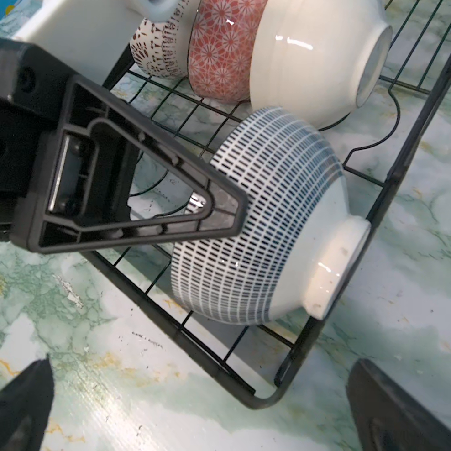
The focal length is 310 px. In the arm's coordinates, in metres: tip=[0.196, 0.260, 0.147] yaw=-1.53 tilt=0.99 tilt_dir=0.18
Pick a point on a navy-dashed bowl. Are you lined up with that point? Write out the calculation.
Navy-dashed bowl: at (267, 228)
Where the gripper would land if lowered vertically: (233, 383)
Offset right in the image: about 0.028 m
Offset up in the image: about 0.052 m
Image right, in the arm's axes = (cos(yaw), sin(yaw)) = (cos(-1.53), sin(-1.53)) = (0.041, -0.999)
Image up, in the arm's axes = (-sin(yaw), cos(yaw)) = (0.999, 0.041)
Move = offset right * image right + offset up * image up = 0.028 * (0.041, -0.999) + 0.052 * (0.999, 0.041) = (0.053, -0.026) m
Goal = tip + move = (0.196, 0.260) + (0.053, -0.026) = (0.249, 0.234) m
Length of the move = sqrt(0.053^2 + (-0.026)^2) = 0.059 m
Lined up (within 0.02 m)? 0.059 >= 0.02, so no
